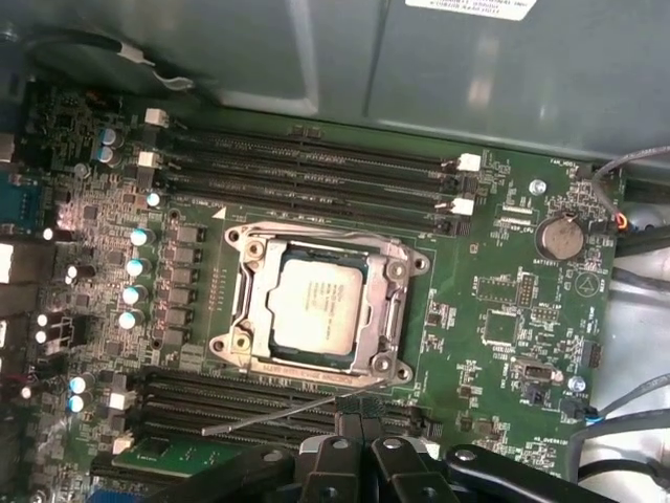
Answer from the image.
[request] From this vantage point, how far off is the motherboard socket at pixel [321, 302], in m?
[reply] 0.204
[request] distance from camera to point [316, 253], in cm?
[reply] 20.9
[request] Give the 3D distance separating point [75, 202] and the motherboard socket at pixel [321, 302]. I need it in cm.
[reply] 13.8
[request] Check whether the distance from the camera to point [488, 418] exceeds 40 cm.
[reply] nope
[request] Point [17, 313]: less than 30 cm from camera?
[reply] yep
